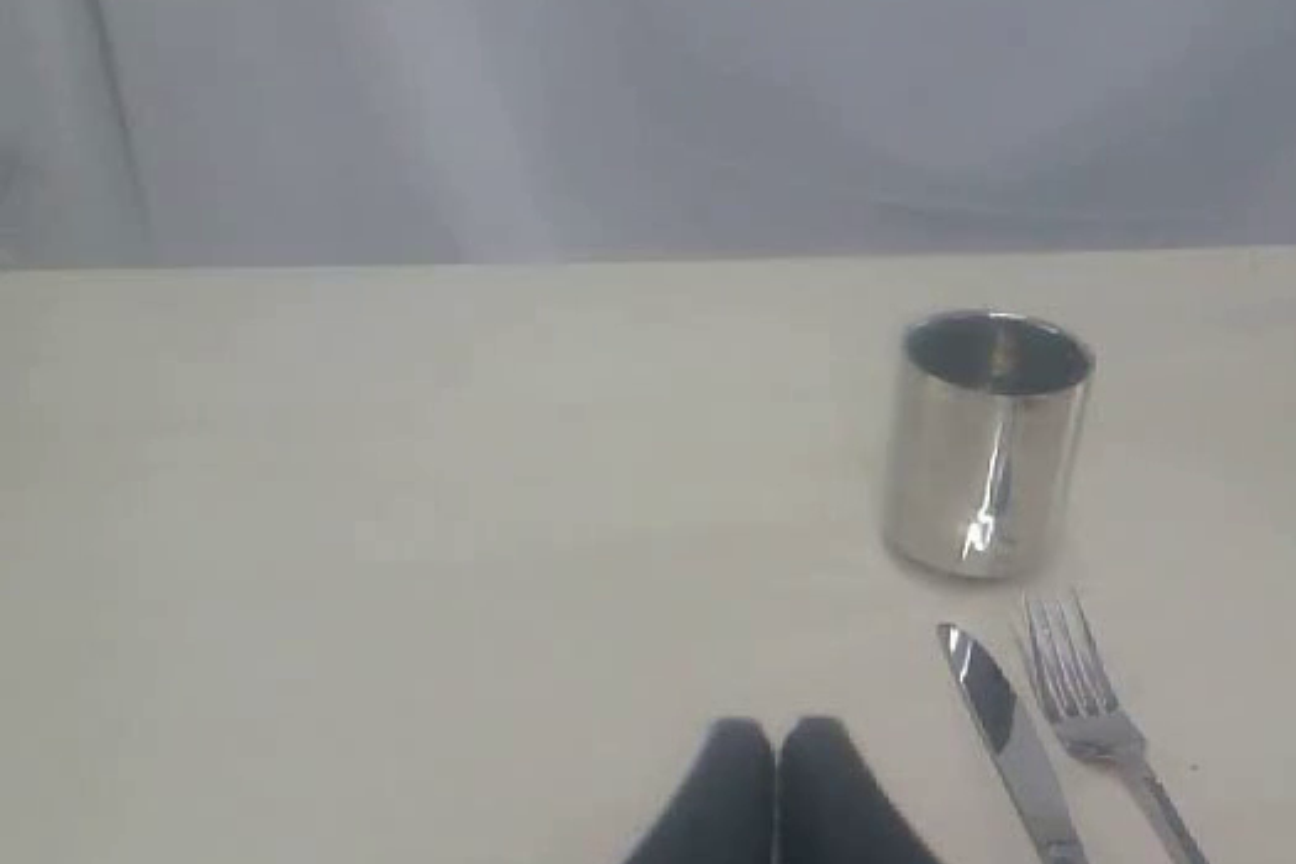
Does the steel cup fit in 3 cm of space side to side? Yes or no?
no
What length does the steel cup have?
10.0 cm
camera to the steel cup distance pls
41.2 cm
